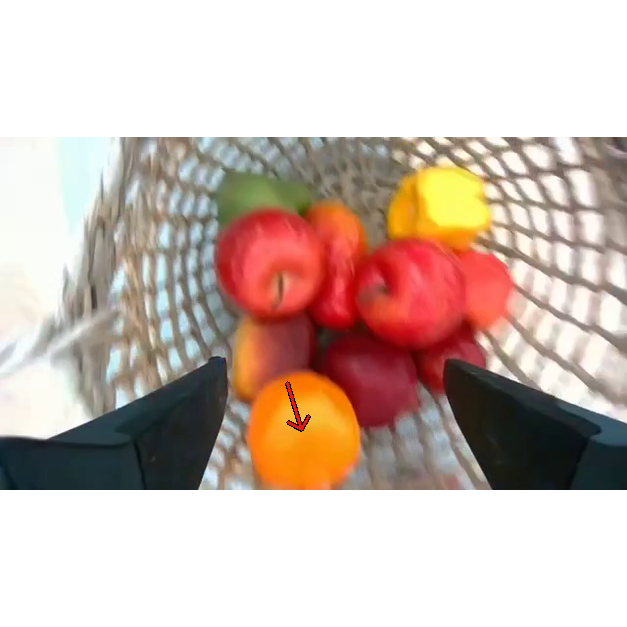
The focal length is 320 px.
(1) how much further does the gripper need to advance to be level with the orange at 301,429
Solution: About 46 mm, forward only.
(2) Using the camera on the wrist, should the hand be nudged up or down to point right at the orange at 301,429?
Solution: Camera frame says down.
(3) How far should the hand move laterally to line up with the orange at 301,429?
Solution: It comes to 16 mm left.
